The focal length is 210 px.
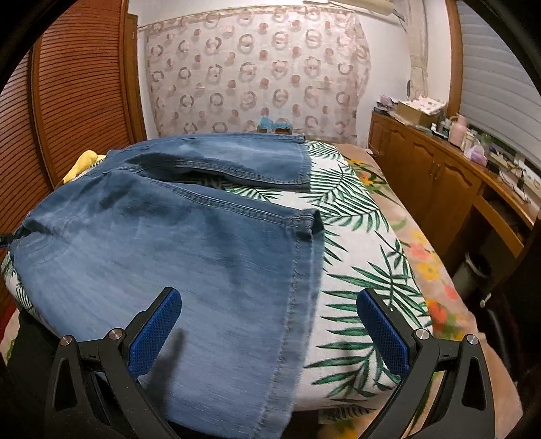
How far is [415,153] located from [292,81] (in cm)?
122.2

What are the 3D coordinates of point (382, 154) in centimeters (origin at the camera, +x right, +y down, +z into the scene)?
(99.6, -66.2, 158.3)

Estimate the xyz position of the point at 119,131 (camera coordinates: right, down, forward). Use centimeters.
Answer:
(-88.8, -57.8, 90.3)

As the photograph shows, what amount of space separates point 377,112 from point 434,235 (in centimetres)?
126.1

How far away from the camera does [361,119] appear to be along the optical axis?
1.705 metres

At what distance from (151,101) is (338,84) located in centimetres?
183.3

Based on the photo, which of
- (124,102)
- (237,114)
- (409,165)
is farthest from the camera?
(237,114)

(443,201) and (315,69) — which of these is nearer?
(443,201)

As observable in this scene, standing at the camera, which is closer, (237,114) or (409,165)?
(409,165)

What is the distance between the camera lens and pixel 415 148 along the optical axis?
111.0cm

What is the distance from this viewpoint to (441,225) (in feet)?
3.019

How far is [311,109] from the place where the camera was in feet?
5.585

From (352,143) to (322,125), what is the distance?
35.1cm

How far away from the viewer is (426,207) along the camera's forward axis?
106.4 centimetres

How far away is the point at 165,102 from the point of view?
1.625m

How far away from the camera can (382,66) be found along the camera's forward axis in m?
1.330

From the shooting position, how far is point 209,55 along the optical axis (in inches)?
54.18
